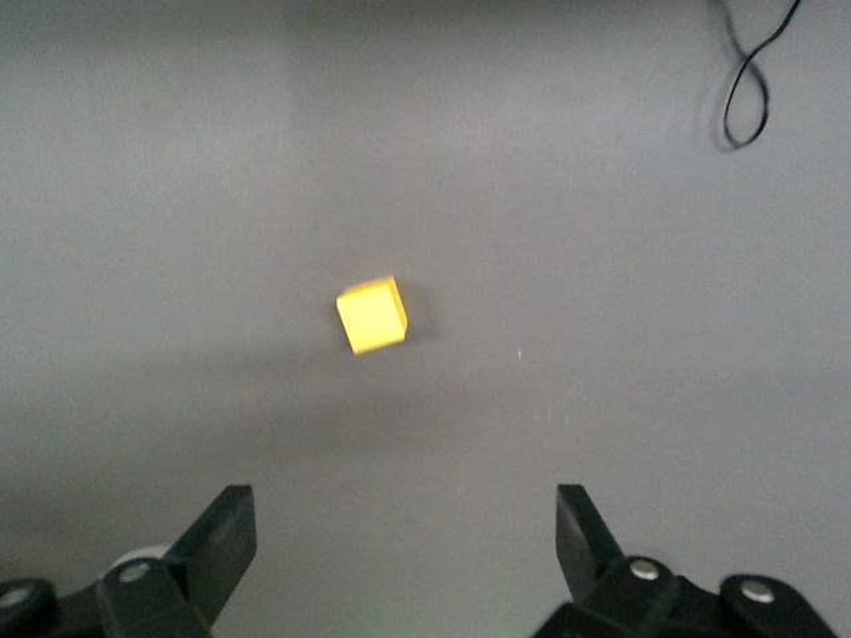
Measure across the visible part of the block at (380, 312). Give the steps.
True span ≈ 5.6 cm
Edge pixels: (343, 325), (402, 305)
Apparent span = √((402 - 343)² + (325 - 305)²) = 62 px
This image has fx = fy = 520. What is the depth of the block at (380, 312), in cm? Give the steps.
Distance = focal length × true span / apparent span = 520 × 5.6 / 62 = 47.0 cm
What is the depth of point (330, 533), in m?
0.570
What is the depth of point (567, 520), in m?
0.137
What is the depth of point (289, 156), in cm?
47.7
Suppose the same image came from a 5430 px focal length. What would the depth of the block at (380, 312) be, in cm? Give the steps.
Distance = focal length × true span / apparent span = 5430 × 5.6 / 62 = 490.5 cm
